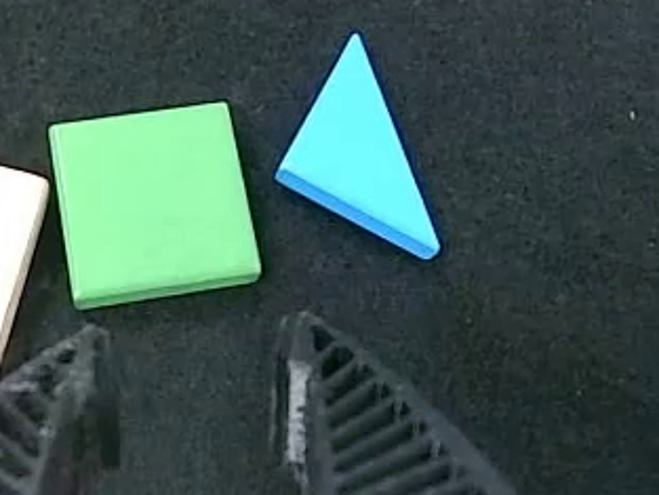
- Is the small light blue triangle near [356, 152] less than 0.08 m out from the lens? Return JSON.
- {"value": false}
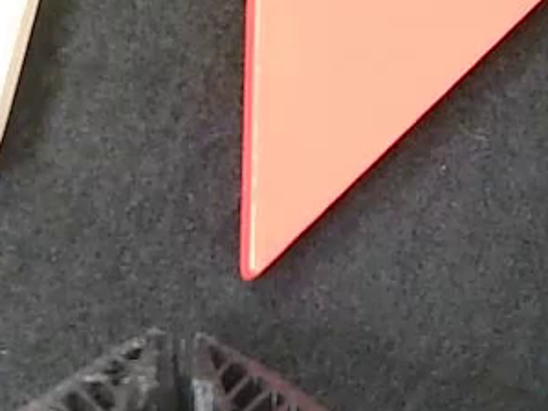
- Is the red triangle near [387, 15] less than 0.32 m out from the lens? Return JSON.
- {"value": true}
